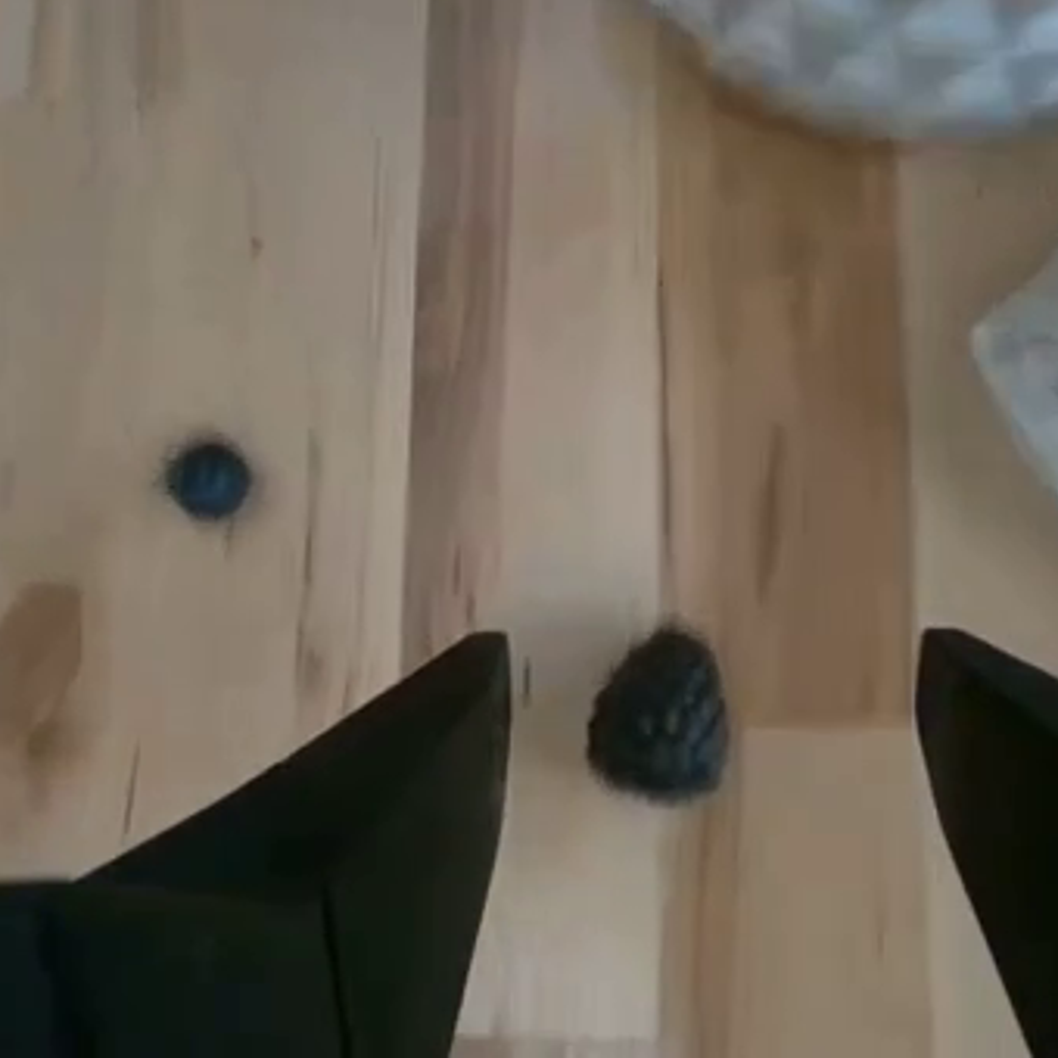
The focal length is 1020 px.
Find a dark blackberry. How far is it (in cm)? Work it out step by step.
Location: (661, 714)
Edge pixels: (650, 802), (672, 623)
Apparent size = √((672 - 650)² + (802 - 623)²) = 180 px
Physical size ≈ 2.8 cm
Depth = focal length · physical size / apparent size = 1020 · 2.8 / 180 = 15.9 cm
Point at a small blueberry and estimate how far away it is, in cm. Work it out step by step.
Location: (203, 480)
Edge pixels: (179, 448), (239, 508)
Apparent size = √((239 - 179)² + (508 - 448)²) = 85 px
Physical size ≈ 1.4 cm
Depth = focal length · physical size / apparent size = 1020 · 1.4 / 85 = 16.8 cm
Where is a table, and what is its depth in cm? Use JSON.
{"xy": [178, 219], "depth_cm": 18.9}
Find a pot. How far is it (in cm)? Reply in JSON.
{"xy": [941, 14], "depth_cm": 14.3}
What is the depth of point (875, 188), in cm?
18.5
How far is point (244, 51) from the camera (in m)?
0.195
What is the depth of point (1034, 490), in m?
0.175
